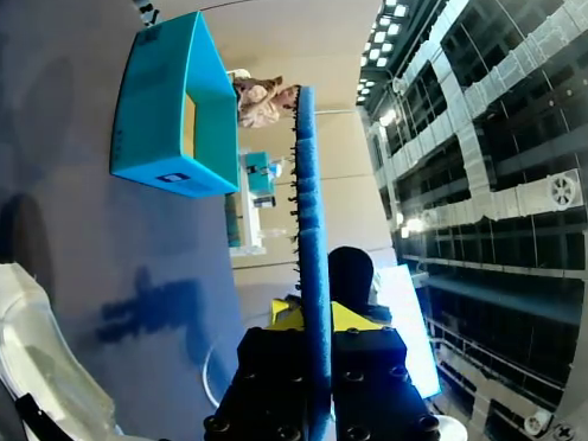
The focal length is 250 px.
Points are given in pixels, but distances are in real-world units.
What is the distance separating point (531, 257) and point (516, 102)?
277.3cm

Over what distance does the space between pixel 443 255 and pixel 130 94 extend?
252.37 inches

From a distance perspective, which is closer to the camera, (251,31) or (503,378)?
(251,31)

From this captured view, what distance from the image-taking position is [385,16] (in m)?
3.903

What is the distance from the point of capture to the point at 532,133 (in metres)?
2.478

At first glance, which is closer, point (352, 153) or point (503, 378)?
point (352, 153)

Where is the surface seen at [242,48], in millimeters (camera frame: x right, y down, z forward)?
(-531, -1571, 1889)

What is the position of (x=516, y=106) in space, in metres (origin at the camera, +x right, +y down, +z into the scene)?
(3.711, -1.933, 2.650)

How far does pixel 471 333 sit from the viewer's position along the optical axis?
14.043 feet

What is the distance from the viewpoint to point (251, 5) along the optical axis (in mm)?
1390

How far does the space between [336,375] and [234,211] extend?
194.2 centimetres

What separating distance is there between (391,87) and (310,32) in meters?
5.255

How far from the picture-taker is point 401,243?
22.001ft

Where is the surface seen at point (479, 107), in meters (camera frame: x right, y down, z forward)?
(3.287, -2.038, 3.256)

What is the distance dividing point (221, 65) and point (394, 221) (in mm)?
6975

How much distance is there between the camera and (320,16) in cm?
155.2

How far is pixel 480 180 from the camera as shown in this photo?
368.5 centimetres

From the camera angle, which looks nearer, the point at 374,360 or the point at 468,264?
the point at 374,360

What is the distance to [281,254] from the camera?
226.9cm

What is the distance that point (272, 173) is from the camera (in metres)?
1.960

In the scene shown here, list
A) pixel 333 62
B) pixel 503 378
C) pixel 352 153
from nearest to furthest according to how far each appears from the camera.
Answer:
1. pixel 333 62
2. pixel 352 153
3. pixel 503 378

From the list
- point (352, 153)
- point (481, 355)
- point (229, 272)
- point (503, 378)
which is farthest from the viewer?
point (481, 355)

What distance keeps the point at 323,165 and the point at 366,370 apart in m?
2.535
